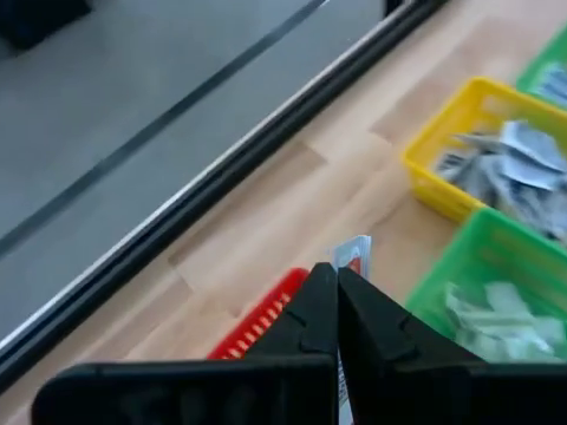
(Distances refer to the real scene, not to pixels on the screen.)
Query: I'm wondering how far the spot at (419, 287) is from the spot at (242, 235).
Result: 0.182 m.
Query: What's the camera's distance to the spot at (432, 355)?
Result: 0.059 m.
Query: How far does the spot at (418, 174) lie from the point of view of this shot?
Result: 0.305 m.
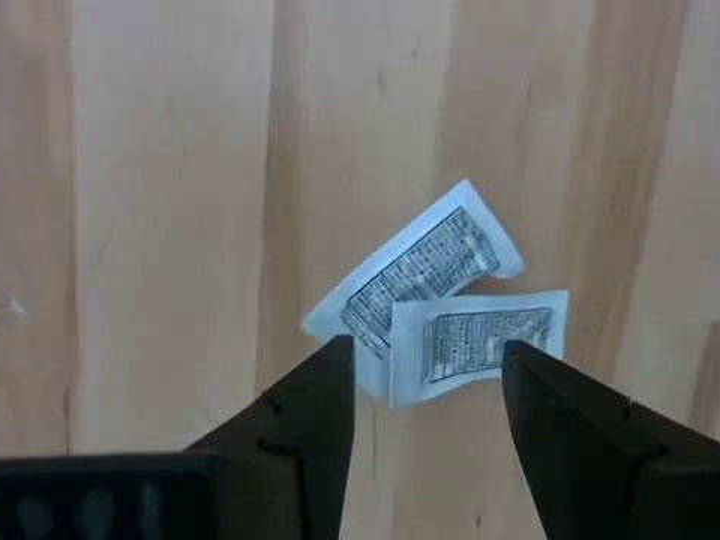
Query: I'm wondering how far the spot at (639, 182) is from the spot at (284, 86).
Result: 0.120 m.
Query: What's the camera's distance to the spot at (639, 182)?
Result: 0.159 m.
Query: How far does the spot at (306, 422) lie from the point of view of this shot?
Result: 0.068 m.
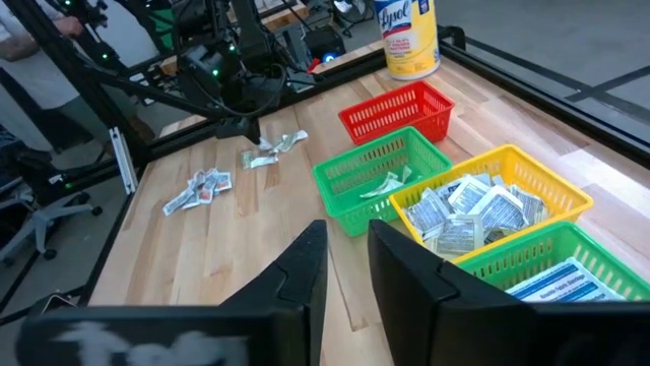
Query: I'm wondering how far the spot at (344, 222) is from the spot at (427, 344).
Result: 0.317 m.
Query: What's the camera's distance to the spot at (344, 222)?
Result: 0.385 m.
Query: How far does the spot at (427, 344) lie from the point of view of this shot?
Result: 0.068 m.
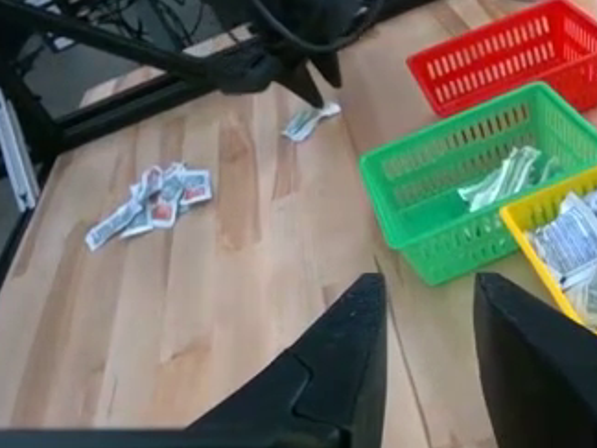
Query: I'm wondering how far the spot at (358, 373) is from the spot at (389, 227).
Result: 0.310 m.
Query: What's the camera's distance to the spot at (159, 159)?
Result: 0.708 m.
Query: How far does the spot at (35, 323) lie from the point of view of this shot?
Result: 0.565 m.
